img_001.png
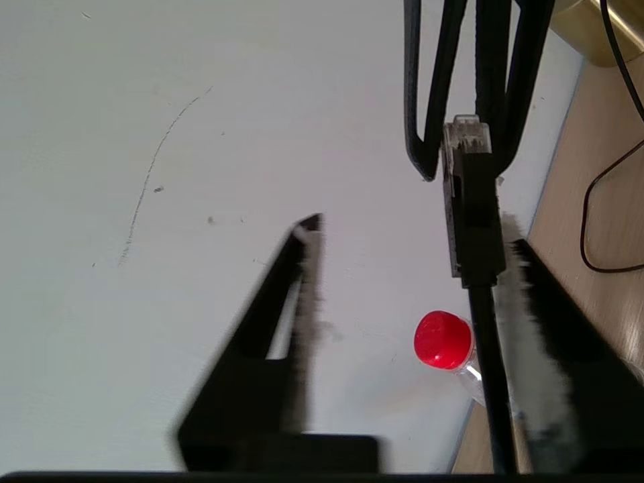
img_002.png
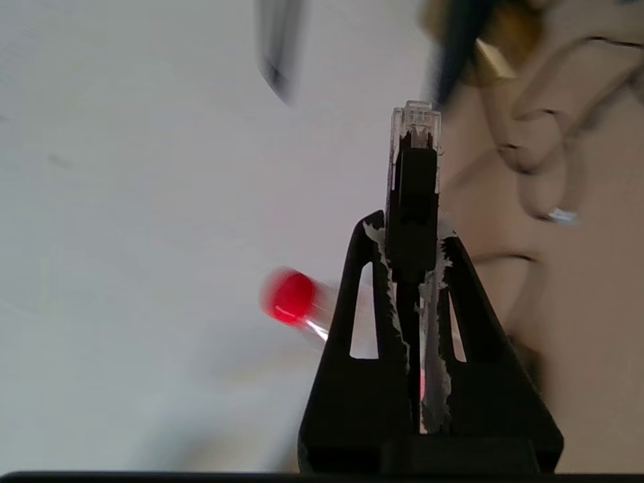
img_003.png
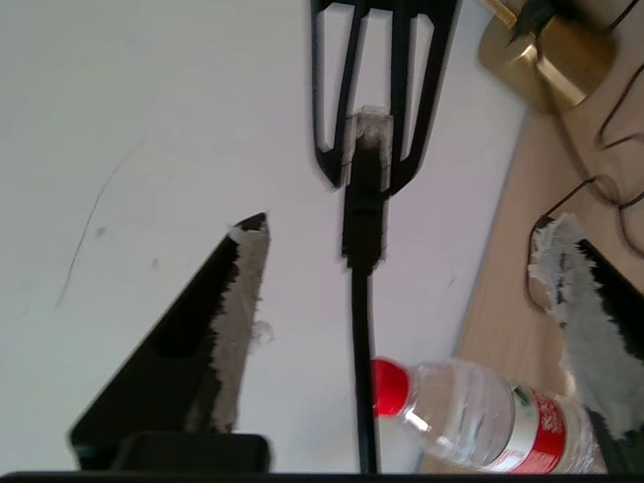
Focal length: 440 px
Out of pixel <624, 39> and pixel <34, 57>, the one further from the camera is pixel <624, 39>.
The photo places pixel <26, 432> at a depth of 13.6 inches.
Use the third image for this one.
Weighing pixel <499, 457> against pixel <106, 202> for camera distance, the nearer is pixel <499, 457>.
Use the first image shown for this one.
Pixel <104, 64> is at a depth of 14.2 inches.
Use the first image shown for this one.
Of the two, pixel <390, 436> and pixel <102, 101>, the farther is pixel <390, 436>.
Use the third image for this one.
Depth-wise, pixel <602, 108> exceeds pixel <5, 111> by 3.4 inches.
